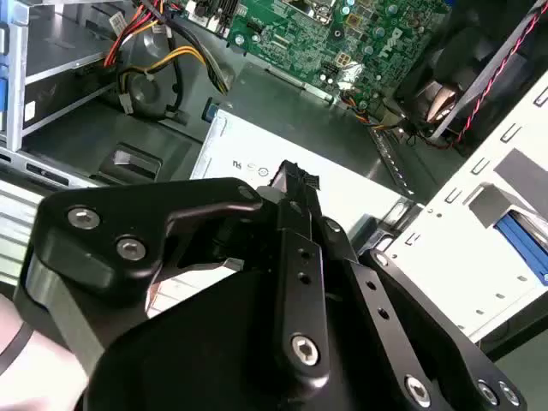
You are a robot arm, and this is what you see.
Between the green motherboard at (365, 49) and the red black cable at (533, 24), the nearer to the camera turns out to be the red black cable.
